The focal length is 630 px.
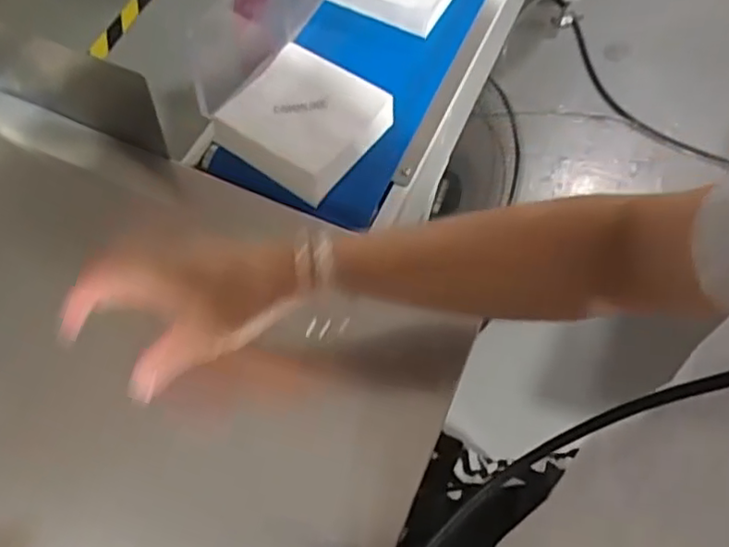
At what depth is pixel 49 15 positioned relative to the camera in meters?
2.010

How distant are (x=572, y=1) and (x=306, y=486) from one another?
169.2 cm

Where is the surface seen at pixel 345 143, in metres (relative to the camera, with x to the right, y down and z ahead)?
(-0.018, -0.114, 0.550)

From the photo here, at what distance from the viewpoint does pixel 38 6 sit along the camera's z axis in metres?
1.954

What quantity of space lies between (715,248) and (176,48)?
1.522 metres

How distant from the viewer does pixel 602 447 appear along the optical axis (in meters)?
0.265

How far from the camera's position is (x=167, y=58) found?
61.89 inches

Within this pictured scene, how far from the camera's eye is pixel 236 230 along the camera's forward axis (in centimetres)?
60.3

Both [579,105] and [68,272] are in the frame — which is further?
[579,105]

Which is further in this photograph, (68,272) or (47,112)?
(68,272)

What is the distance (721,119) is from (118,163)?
5.544 feet

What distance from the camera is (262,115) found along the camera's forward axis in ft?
1.809

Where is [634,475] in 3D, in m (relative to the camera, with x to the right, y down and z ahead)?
(0.099, 0.074, 0.236)

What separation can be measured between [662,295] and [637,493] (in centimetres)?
20.5

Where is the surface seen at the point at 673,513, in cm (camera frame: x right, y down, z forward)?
(10.2, 7.9, 21.4)

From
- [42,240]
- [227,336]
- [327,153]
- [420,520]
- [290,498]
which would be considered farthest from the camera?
[290,498]

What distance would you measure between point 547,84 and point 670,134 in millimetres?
359

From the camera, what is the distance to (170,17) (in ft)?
4.993

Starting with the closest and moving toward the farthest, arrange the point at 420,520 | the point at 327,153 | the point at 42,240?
the point at 420,520 → the point at 327,153 → the point at 42,240

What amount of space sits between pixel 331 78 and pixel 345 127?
0.174 ft

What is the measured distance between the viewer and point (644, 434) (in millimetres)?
243

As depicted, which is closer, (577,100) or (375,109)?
(375,109)

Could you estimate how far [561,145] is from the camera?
1.670 m
